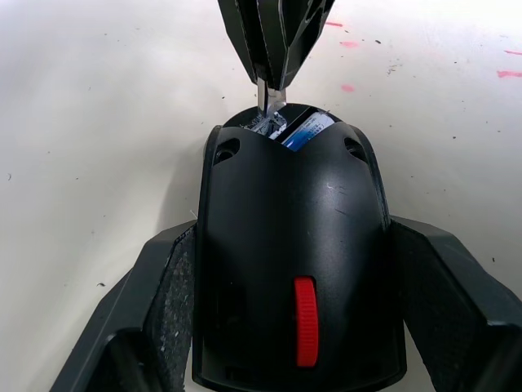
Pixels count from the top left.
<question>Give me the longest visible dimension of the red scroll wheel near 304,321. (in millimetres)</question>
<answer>20</answer>
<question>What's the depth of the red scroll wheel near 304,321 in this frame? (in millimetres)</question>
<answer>75</answer>
